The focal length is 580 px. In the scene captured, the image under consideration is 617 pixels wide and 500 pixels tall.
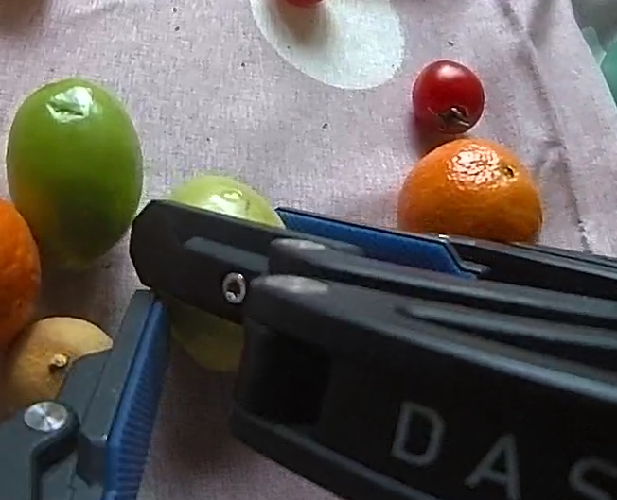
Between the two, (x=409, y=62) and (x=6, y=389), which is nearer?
(x=6, y=389)

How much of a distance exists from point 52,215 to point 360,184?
0.337 feet

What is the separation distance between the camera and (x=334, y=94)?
0.663ft

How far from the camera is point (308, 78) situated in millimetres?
199

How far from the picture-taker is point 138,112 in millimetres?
164

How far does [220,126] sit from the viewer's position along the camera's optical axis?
0.175 m

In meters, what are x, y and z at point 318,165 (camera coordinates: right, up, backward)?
(0.003, 0.027, -0.186)

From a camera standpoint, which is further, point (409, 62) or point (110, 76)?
point (409, 62)

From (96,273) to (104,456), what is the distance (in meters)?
0.073

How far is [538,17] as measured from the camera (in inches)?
9.19

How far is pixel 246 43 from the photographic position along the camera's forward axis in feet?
0.632

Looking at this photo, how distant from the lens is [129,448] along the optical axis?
3.26 inches

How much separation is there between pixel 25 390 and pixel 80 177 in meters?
0.048

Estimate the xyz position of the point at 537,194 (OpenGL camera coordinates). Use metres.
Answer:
(0.070, 0.015, -0.168)

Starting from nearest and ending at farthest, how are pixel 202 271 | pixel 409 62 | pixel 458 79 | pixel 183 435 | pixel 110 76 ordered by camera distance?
pixel 202 271 → pixel 183 435 → pixel 110 76 → pixel 458 79 → pixel 409 62

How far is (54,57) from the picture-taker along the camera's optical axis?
15.7cm

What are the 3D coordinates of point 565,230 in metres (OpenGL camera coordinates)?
(0.099, 0.005, -0.209)

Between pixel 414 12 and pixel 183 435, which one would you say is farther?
pixel 414 12

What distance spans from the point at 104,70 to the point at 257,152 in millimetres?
54

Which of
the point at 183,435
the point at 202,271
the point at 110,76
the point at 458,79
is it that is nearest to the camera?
the point at 202,271

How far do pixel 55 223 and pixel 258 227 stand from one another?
0.168ft

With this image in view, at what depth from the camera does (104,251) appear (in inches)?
5.16

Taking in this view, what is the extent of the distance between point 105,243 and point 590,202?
0.601 feet
